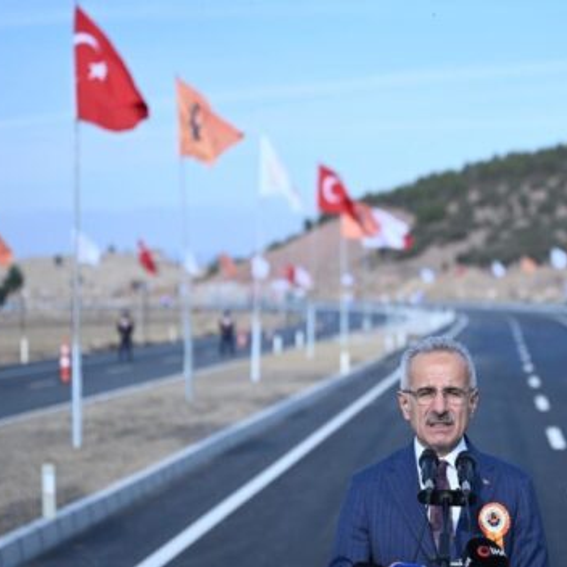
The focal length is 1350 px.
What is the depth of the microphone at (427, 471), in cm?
391.8
